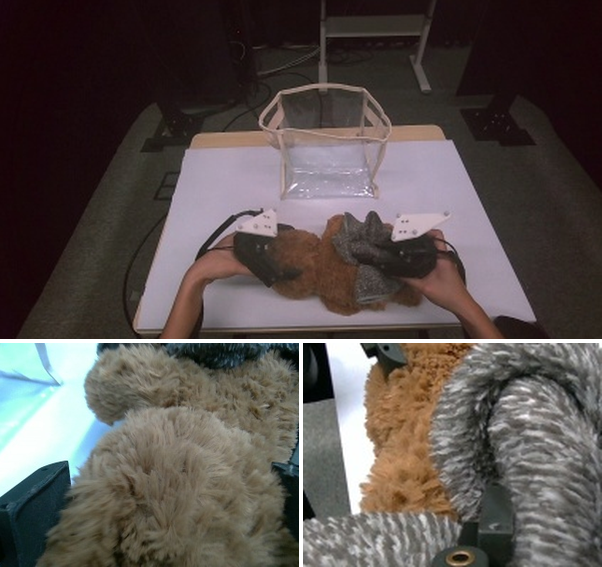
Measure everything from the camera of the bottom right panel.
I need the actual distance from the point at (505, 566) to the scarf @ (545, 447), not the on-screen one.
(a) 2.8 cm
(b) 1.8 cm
(a)
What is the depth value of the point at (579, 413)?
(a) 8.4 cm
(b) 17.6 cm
(a)
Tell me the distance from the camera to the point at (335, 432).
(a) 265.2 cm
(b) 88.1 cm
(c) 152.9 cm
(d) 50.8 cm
(c)
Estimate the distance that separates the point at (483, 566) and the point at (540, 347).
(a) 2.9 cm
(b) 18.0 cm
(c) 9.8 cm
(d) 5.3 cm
(d)
